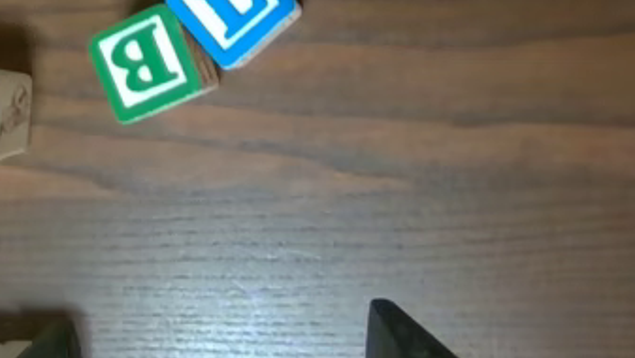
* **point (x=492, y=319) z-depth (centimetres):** 22.8
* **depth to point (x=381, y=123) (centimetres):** 21.6
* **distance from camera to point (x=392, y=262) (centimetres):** 22.5
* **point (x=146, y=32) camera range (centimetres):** 18.2
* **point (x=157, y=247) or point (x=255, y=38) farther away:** point (x=157, y=247)
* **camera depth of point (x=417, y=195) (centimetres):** 22.0
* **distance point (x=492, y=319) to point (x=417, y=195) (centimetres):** 5.1
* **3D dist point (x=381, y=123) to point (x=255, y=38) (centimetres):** 5.7
